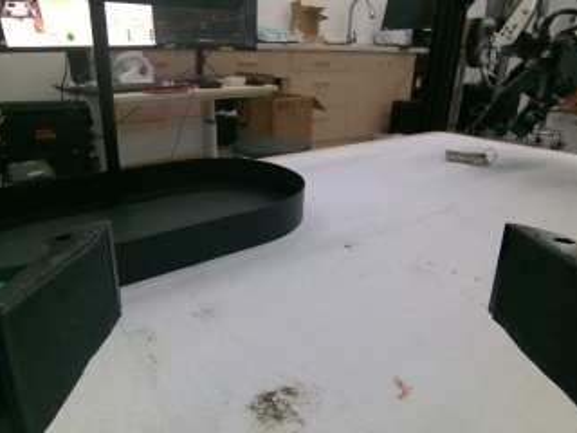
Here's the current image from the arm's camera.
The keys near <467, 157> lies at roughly 0.55 meters from the camera.
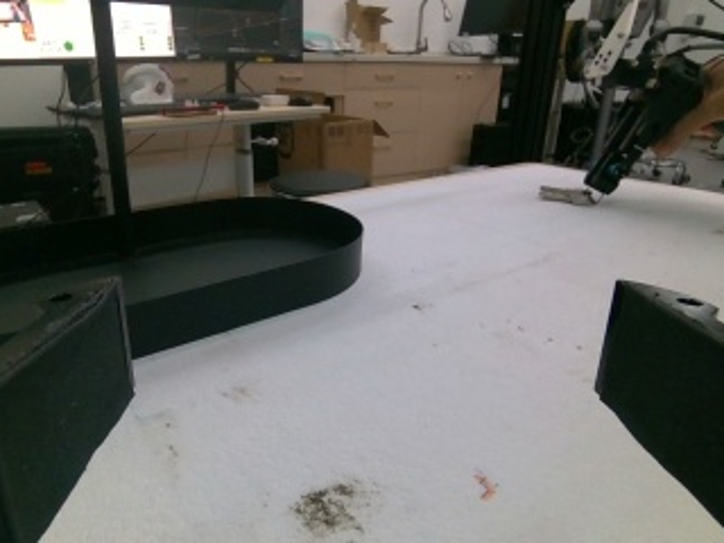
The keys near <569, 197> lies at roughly 0.55 meters from the camera.
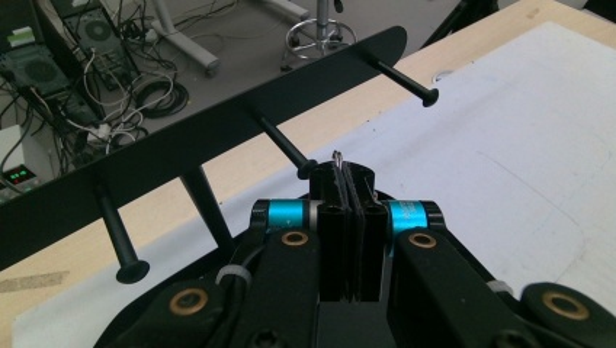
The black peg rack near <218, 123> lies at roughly 0.13 meters from the camera.
